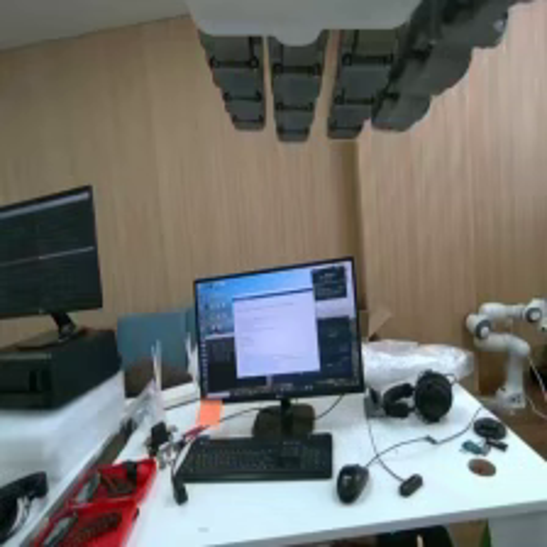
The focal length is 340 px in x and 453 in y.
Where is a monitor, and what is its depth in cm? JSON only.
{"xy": [286, 333], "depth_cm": 109.7}
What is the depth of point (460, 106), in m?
2.545
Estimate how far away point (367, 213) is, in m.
2.564
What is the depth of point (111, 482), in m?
0.940
